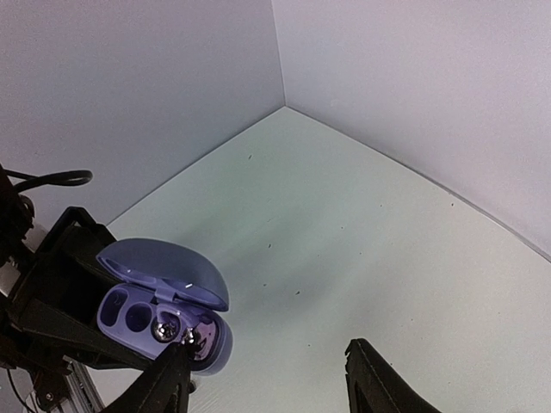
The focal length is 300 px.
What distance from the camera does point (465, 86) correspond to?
1.246 ft

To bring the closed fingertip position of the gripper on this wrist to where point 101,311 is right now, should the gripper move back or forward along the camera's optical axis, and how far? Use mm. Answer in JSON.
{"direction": "forward", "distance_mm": 21}

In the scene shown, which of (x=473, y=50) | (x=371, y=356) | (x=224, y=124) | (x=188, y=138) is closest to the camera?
(x=371, y=356)

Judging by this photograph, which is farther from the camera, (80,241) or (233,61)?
(233,61)

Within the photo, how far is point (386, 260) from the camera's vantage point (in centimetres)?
44.7

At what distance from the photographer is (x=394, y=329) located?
0.374m

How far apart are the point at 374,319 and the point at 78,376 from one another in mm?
487

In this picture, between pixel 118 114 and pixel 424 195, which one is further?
pixel 424 195

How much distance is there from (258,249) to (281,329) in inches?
5.69

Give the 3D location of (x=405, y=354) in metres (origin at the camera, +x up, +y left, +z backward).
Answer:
(-0.205, -0.189, -0.346)

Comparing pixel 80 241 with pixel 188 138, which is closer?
pixel 80 241

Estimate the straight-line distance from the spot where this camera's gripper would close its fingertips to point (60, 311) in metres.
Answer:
0.108

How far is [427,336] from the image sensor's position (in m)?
0.356

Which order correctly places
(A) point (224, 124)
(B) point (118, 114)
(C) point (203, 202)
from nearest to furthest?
(B) point (118, 114) → (C) point (203, 202) → (A) point (224, 124)

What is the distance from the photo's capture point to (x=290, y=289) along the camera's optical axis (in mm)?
440

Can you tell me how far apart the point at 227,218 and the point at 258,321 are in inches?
8.14

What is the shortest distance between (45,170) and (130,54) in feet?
0.852

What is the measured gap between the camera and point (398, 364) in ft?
1.117

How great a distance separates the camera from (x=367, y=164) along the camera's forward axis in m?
0.588

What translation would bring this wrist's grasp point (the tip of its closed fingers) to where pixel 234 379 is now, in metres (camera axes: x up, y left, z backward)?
(-0.187, 0.047, -0.268)

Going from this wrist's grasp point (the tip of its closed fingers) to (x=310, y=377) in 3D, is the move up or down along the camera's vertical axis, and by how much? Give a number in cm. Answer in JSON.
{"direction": "down", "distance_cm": 17.6}

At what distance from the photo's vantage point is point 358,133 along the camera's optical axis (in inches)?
25.68

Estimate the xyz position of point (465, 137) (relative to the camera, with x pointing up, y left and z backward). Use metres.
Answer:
(0.125, -0.350, -0.440)

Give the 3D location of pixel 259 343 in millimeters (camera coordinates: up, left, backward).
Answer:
(-195, 14, -392)

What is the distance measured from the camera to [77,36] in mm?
354

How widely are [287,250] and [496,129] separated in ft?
1.354

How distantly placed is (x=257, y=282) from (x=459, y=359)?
0.332 m
